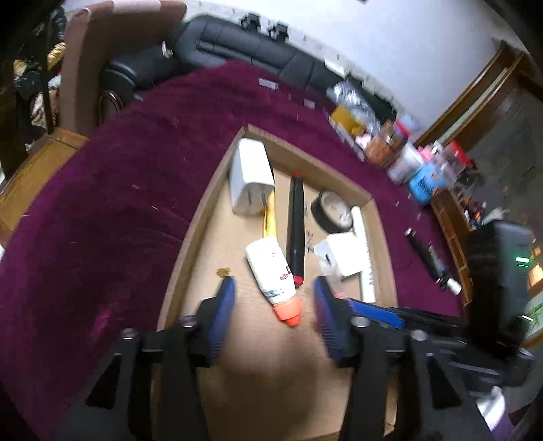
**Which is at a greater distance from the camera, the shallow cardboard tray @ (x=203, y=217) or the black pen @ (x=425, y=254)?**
black pen

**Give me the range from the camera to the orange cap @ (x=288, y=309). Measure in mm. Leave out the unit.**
147

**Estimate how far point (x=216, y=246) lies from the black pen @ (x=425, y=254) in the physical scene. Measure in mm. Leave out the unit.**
415

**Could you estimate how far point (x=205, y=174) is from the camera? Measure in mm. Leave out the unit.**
194

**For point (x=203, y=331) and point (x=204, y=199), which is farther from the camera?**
point (x=204, y=199)

